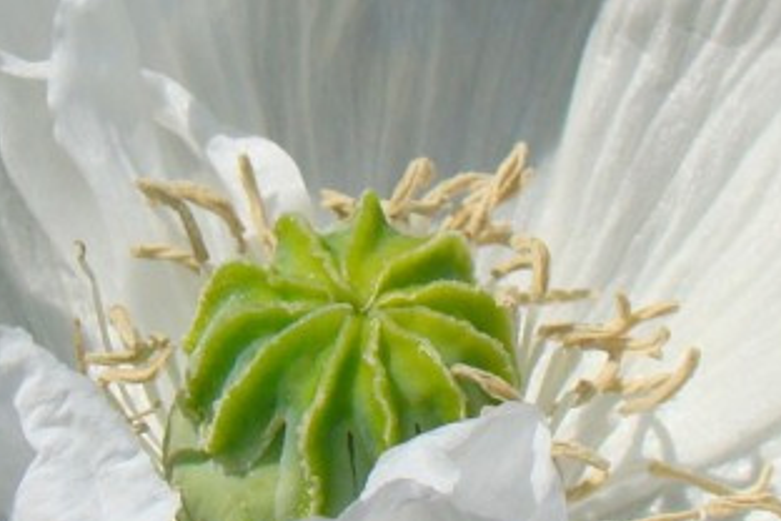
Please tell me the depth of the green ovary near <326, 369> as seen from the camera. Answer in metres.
Somewhere near 0.231 metres.
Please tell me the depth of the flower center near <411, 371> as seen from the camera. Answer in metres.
Somewhere near 0.232 metres.
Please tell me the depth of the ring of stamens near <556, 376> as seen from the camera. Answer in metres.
Somewhere near 0.247 metres.
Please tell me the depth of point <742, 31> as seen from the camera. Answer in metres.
Somewhere near 0.251 metres.
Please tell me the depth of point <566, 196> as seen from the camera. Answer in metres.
Somewhere near 0.254 metres.
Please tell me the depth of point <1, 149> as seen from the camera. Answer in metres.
Somewhere near 0.246 metres.
